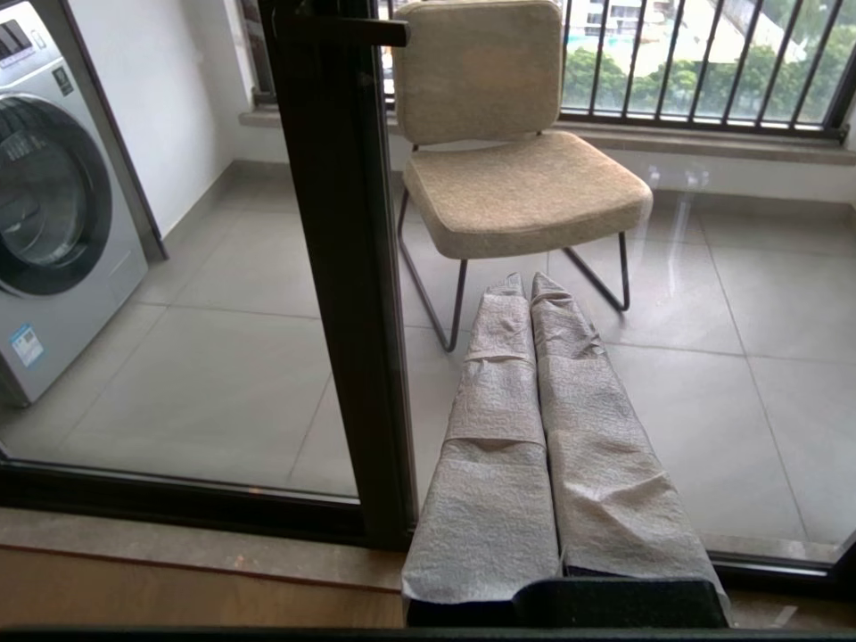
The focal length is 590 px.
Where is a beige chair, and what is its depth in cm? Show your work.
Position in the image: (514, 160)
Edges: (404, 175), (630, 170)
Apparent size = √((630 − 404)² + (175 − 170)²) = 226 px
True size ≈ 65.5 cm
Depth = focal length × true size / apparent size = 590 × 65.5 / 226 = 171.0 cm
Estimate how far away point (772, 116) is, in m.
2.164
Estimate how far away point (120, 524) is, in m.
1.272
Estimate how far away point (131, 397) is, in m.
1.588
